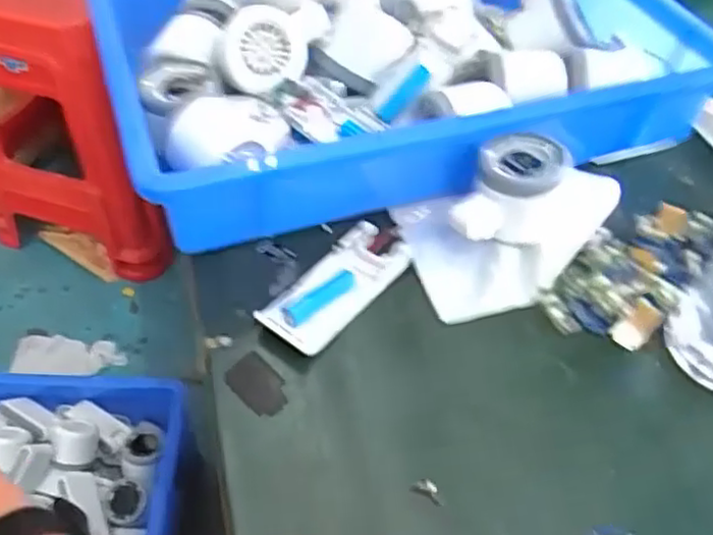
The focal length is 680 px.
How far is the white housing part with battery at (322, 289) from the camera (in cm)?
42.2
